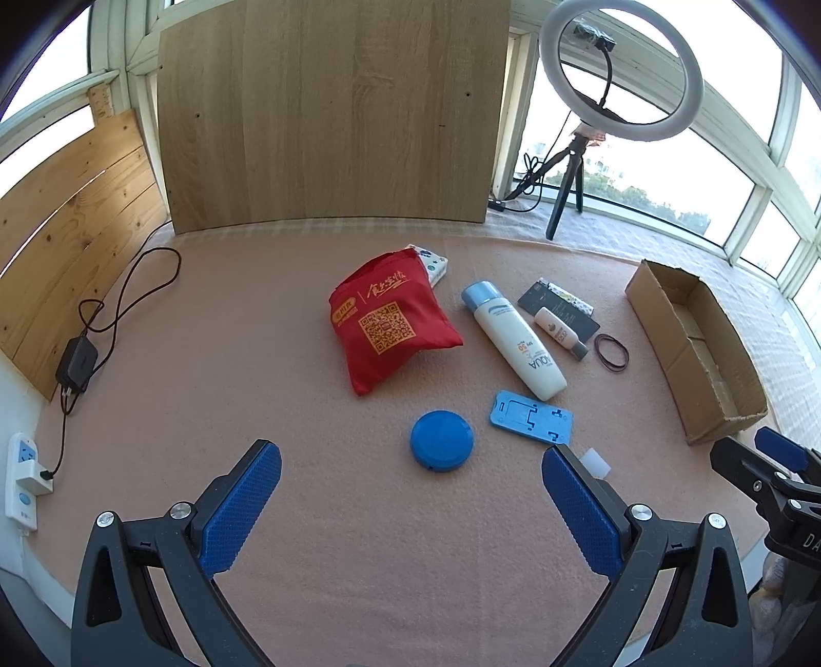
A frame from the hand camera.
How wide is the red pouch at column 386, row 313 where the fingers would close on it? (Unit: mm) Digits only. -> 91
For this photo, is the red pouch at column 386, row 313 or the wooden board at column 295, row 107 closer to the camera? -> red pouch
